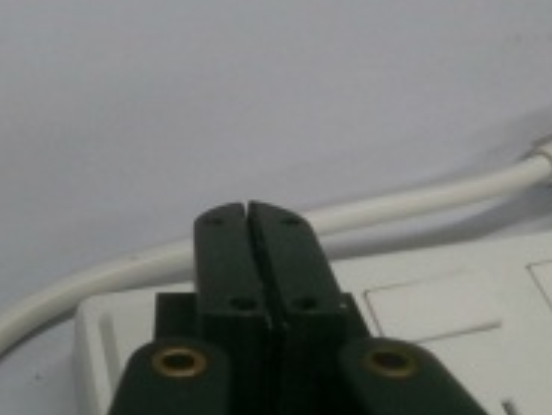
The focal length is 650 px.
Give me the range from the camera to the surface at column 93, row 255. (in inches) Approx. 6.5 in.
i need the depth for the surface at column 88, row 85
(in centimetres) Approx. 19.9 cm.
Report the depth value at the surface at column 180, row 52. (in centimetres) Approx. 21.9 cm.
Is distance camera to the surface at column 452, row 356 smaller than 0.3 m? Yes.
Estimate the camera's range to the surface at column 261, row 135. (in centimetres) Approx. 20.4 cm.
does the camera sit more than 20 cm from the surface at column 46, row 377 No.
